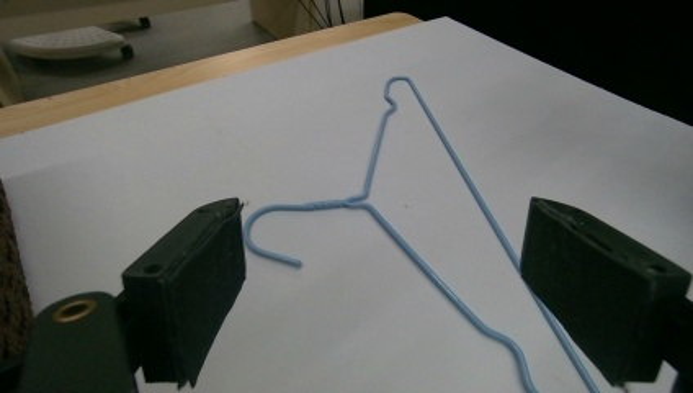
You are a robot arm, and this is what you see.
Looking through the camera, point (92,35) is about 147.0 cm away.
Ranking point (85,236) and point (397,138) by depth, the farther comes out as point (397,138).
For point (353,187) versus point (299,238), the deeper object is point (353,187).
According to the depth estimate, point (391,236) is 27.5 cm from the camera.
